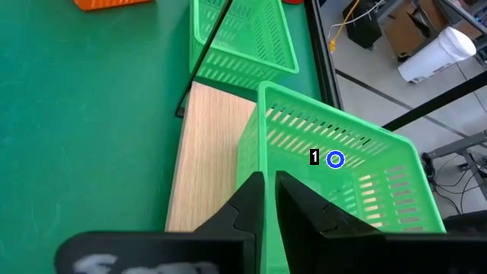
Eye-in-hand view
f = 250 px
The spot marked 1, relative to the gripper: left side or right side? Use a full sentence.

For alignment with the spot marked 1, the direction of travel is right.

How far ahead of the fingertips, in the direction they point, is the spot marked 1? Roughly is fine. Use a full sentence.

The spot marked 1 lies ahead of the gripper tips, along the gripper axis, by 10 cm.

